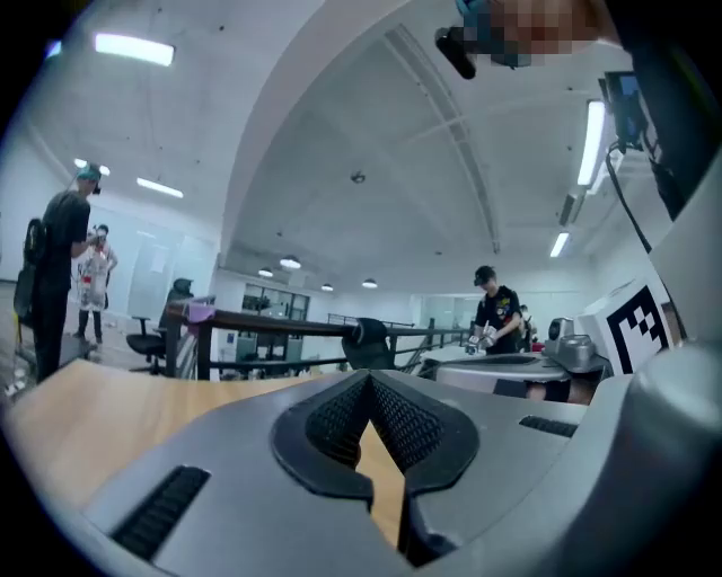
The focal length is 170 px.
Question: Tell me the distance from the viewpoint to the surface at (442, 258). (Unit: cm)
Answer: 523.4

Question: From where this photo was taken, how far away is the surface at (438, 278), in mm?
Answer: 5359

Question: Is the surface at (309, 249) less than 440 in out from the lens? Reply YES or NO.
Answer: YES.

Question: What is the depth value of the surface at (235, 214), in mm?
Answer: 1997

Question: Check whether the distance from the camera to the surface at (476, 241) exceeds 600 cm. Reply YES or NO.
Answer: NO.

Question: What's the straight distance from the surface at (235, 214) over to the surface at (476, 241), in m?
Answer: 5.373

